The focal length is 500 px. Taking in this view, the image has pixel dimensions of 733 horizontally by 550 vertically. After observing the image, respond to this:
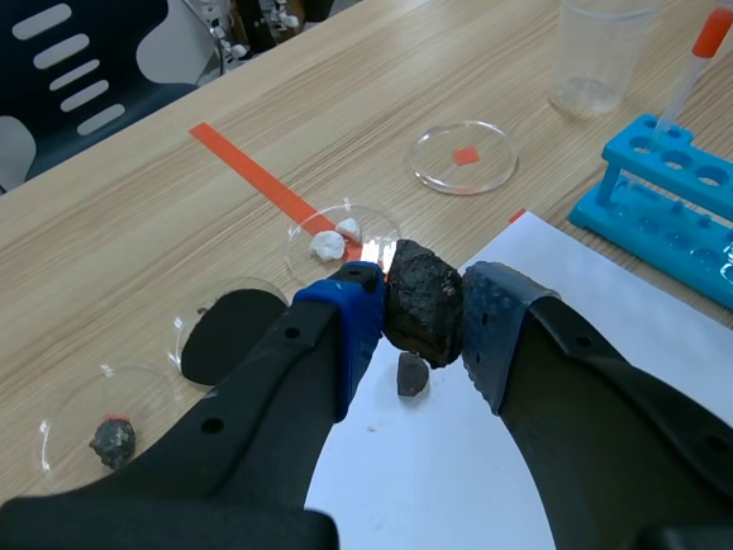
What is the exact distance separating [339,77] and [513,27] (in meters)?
0.209

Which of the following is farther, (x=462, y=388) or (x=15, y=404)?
(x=15, y=404)

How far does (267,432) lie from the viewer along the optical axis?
0.266 feet

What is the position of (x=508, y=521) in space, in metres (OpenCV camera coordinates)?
(0.075, 0.131, 0.261)

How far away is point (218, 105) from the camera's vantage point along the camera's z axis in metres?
0.533

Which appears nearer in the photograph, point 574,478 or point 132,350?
point 574,478

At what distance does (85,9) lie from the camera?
92.2 centimetres

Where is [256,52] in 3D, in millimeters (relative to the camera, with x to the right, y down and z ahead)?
(-440, -888, 1988)

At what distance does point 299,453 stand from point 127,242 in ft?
1.252

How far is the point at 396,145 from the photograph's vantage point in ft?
1.511

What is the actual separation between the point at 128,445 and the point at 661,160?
38.3 centimetres

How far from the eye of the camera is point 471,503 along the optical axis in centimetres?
26.9

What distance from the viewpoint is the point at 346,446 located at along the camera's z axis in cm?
29.5

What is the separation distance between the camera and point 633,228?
0.353 m

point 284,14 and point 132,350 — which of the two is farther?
point 284,14

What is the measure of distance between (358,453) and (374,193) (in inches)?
8.69

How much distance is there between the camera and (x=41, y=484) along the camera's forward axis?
0.303m

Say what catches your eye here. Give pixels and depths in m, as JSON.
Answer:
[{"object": "dark lumpy mineral", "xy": [423, 298], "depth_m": 0.148}, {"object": "white paper", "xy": [641, 325], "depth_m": 0.322}, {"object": "smaller dark mineral", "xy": [412, 373], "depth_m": 0.302}]
